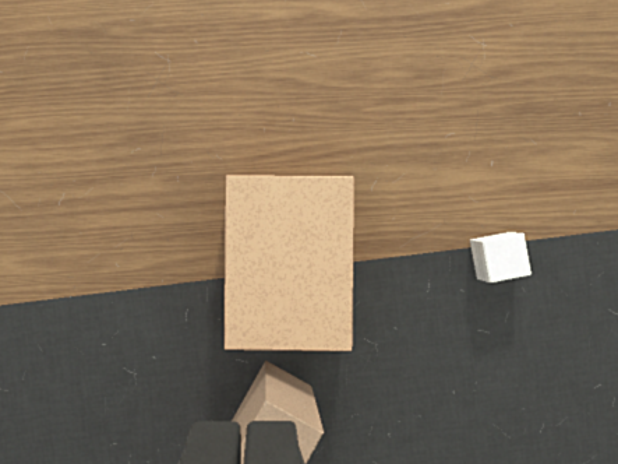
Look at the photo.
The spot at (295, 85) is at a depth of 17.1 inches.
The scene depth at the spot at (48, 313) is 16.8 inches.
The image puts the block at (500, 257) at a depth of 16.5 inches.
